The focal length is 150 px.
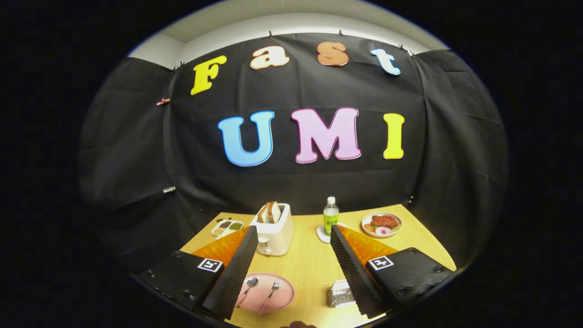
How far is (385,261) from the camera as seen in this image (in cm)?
6.1

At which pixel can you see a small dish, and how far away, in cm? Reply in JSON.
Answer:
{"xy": [227, 226], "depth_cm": 70.2}

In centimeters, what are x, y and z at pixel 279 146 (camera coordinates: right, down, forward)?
(-8.3, -14.0, 76.3)

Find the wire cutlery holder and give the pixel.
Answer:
[339, 294]

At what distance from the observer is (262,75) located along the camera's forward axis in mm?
668

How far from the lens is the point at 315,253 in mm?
497

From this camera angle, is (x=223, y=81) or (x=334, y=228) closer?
(x=334, y=228)

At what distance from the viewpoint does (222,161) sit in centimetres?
80.6

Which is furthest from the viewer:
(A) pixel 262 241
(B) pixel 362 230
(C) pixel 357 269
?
(B) pixel 362 230

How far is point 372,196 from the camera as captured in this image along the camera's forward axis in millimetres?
815

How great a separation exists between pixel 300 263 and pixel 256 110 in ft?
2.75

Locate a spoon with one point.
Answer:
(250, 284)

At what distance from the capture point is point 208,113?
2.392ft

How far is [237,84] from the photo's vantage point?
2.240ft

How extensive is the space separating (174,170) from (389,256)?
1.19 metres

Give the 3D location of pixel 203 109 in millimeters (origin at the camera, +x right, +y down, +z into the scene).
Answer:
(-573, -432, 722)

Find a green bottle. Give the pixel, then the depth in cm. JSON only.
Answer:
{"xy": [330, 216], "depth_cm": 54.9}

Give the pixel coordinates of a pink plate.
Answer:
(282, 297)

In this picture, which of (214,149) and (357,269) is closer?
(357,269)

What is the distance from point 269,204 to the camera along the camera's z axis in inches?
22.62

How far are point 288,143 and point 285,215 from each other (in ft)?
1.35

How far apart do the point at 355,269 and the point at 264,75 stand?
36.77 inches

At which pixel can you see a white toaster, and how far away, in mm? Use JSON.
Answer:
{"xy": [275, 234], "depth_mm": 459}
